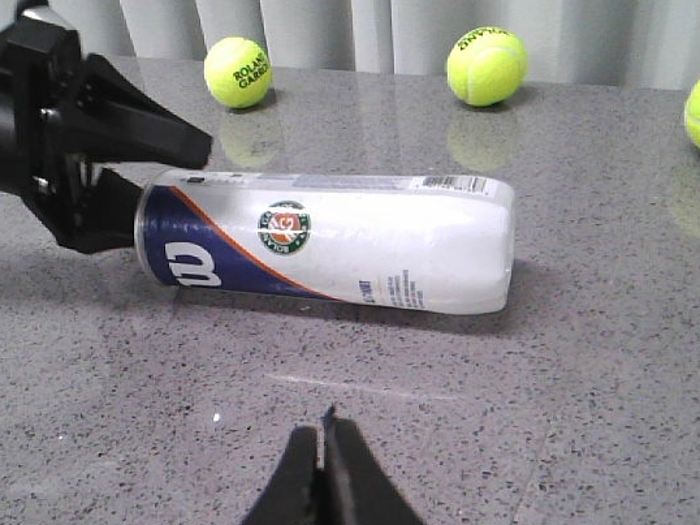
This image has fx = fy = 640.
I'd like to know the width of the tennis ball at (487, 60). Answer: Roughly 0.068 metres
